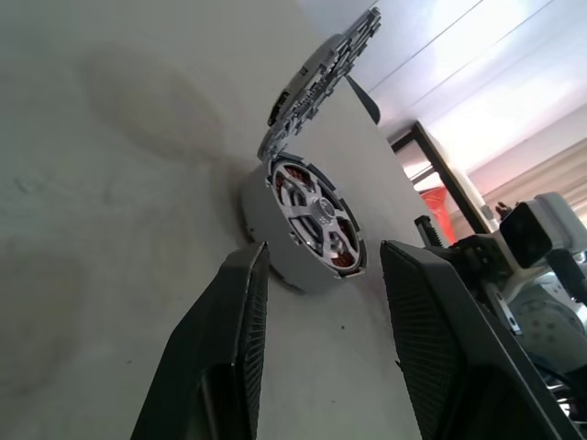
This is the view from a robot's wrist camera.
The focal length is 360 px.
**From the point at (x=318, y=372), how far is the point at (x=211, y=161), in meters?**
Around 0.123 m.

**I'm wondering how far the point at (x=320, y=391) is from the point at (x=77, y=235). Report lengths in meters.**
Around 0.119 m.

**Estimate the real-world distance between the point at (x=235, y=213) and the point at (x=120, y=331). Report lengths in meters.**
Around 0.093 m.

